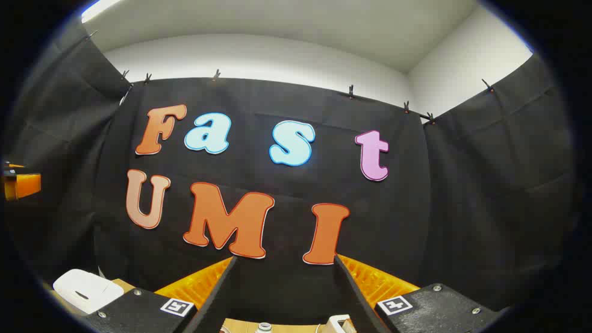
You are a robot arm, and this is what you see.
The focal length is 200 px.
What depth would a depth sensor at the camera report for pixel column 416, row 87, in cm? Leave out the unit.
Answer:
226.0
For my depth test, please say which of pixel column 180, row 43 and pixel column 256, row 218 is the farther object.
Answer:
pixel column 180, row 43
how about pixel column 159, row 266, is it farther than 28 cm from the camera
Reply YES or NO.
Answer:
YES
